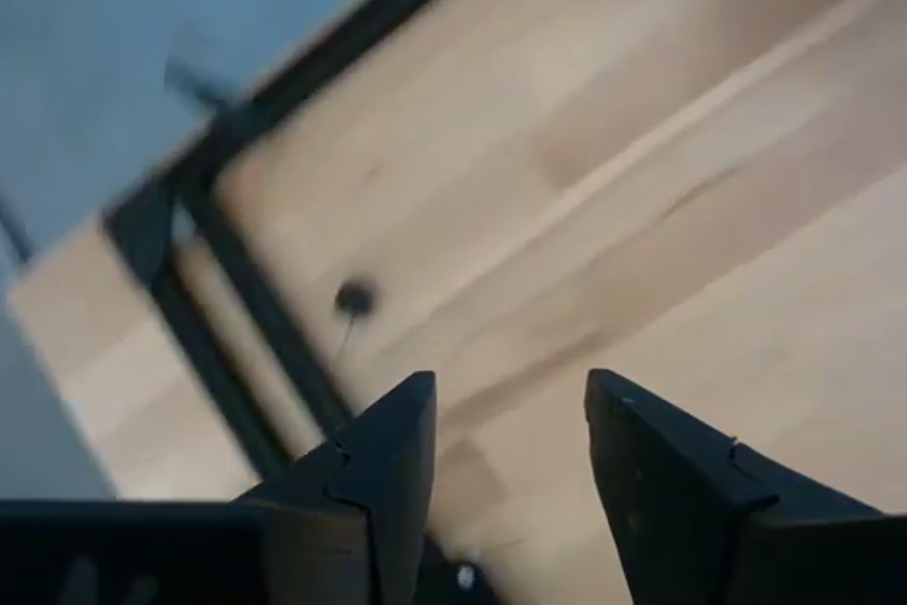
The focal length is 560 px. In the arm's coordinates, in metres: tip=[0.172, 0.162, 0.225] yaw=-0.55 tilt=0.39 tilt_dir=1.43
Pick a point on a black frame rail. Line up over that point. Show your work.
Black frame rail: pixel (250, 298)
Going straight down, the gripper lands at: (529, 337)
Offset right in the image ≈ -0.176 m
Offset up in the image ≈ 0.025 m
Image right, in the arm's axes = (cos(yaw), sin(yaw)) = (cos(-0.55), sin(-0.55)) = (0.853, -0.523)
Image up, in the arm's axes = (-sin(yaw), cos(yaw)) = (0.523, 0.853)
Move = offset right × image right + offset up × image up = -0.176 × (0.853, -0.523) + 0.025 × (0.523, 0.853) = (-0.137, 0.113) m
Goal = tip + move = (0.172, 0.162) + (-0.137, 0.113) = (0.035, 0.275) m
Distance to move = √((-0.137)² + 0.113²) = 0.178 m
Lined up already (within 0.02 m)? 0.178 ≥ 0.02, so no
